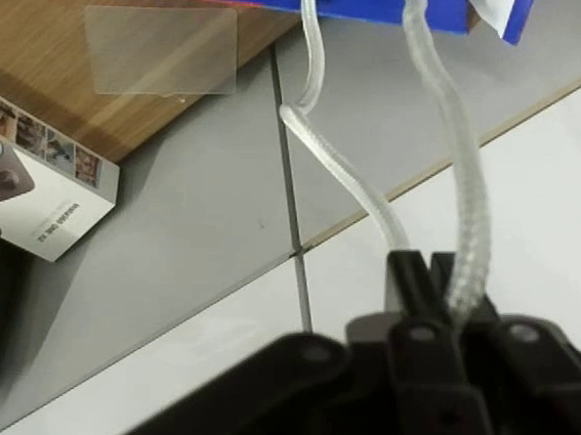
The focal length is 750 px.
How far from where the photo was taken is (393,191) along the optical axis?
0.52 metres

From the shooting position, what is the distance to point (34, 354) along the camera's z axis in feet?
2.36

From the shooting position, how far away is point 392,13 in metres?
0.42

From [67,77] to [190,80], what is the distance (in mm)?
114

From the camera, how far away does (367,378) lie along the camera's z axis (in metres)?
0.12

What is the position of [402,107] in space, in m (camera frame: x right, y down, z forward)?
(0.084, -0.083, 0.563)

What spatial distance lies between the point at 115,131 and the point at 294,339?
659mm

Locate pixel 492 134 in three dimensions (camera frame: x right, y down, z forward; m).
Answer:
(0.132, -0.054, 0.490)

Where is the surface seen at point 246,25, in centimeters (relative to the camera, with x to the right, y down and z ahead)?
(-4.0, -17.5, 67.6)

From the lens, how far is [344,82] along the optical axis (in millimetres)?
628

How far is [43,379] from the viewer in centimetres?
68.8

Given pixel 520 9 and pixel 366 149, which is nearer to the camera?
pixel 520 9

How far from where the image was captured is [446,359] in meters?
0.12

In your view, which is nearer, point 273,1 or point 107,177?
point 273,1

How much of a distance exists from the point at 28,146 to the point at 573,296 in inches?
19.86

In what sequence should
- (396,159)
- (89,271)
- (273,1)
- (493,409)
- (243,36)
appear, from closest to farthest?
1. (493,409)
2. (273,1)
3. (396,159)
4. (243,36)
5. (89,271)

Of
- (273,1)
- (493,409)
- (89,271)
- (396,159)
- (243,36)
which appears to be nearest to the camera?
(493,409)

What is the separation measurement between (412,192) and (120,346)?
289 millimetres

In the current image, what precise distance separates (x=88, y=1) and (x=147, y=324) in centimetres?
28.2

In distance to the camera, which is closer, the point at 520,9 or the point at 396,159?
the point at 520,9

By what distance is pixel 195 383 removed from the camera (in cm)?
55.0

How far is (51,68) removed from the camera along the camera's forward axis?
691 millimetres

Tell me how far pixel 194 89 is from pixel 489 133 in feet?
1.07
